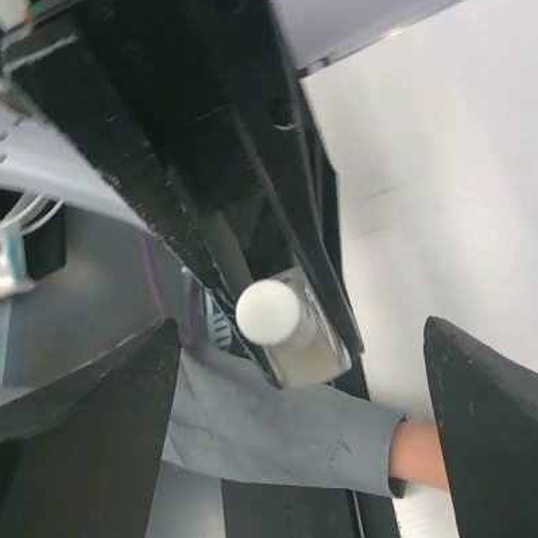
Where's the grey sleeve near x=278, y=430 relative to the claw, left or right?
left

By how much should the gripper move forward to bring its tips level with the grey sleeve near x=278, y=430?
about 10.1cm

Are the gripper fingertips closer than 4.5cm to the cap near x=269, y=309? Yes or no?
yes

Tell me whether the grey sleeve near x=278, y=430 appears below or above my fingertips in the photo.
below

